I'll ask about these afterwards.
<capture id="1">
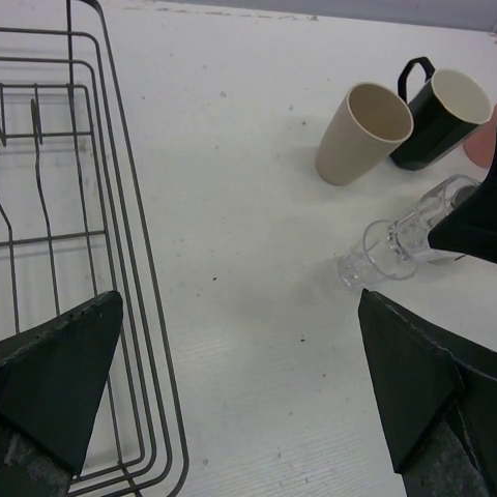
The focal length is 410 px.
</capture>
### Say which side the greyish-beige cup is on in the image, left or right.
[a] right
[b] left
a

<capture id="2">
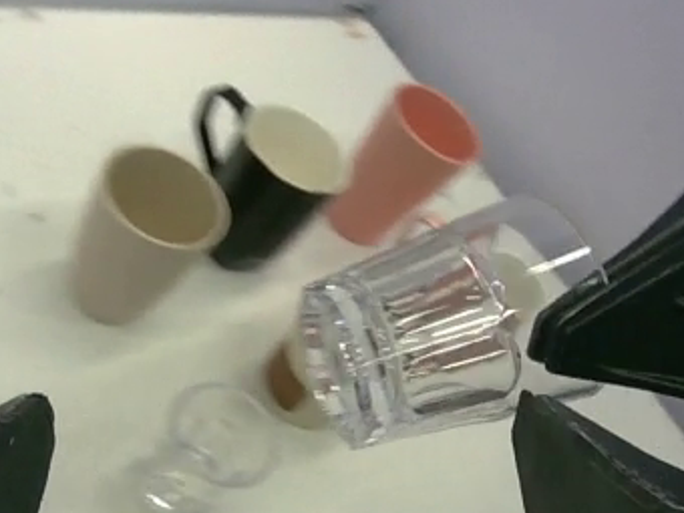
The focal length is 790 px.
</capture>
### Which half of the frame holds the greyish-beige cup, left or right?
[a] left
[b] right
a

